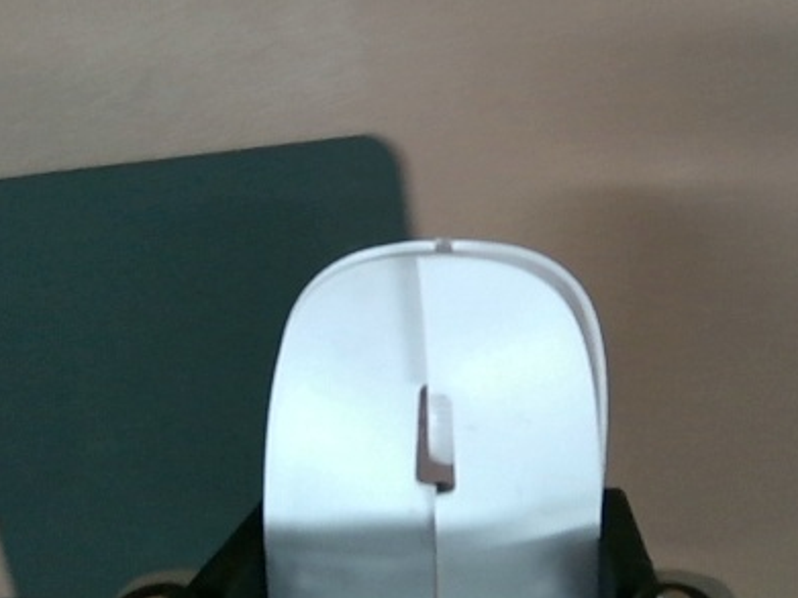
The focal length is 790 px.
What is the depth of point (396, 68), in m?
0.223
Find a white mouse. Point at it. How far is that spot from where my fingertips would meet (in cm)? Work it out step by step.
Where the fingertips would meet: at (442, 552), depth: about 16.4 cm
White mouse: at (437, 409), depth: about 13.6 cm
Forward = object depth - fingertip depth = 13.6 - 16.4 = -2.8 cm
Right of the fingertips: about 0.1 cm
Down from the fingertips: about -3.5 cm
Total distance = sqrt(forward^2 + right^2 + down^2) = sqrt((-2.8)^2 + 0.1^2 + (-3.5)^2) = 4.5 cm
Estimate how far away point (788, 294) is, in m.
0.227
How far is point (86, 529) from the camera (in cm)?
26.5
